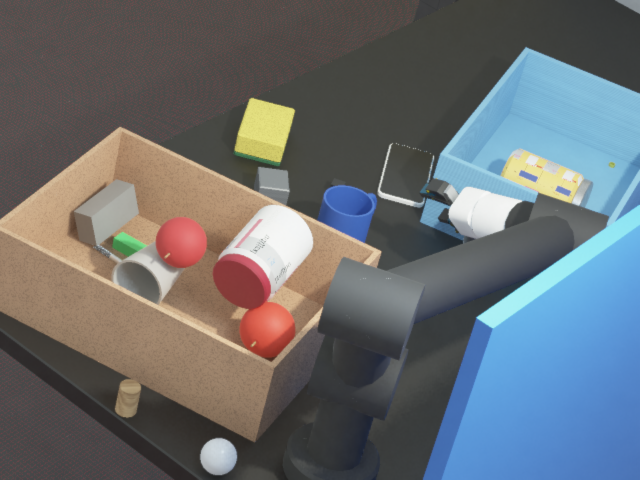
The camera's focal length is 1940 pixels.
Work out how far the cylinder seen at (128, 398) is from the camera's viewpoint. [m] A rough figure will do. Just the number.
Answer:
2.3
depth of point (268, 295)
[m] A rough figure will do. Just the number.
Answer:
2.4
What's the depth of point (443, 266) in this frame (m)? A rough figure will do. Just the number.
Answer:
2.2
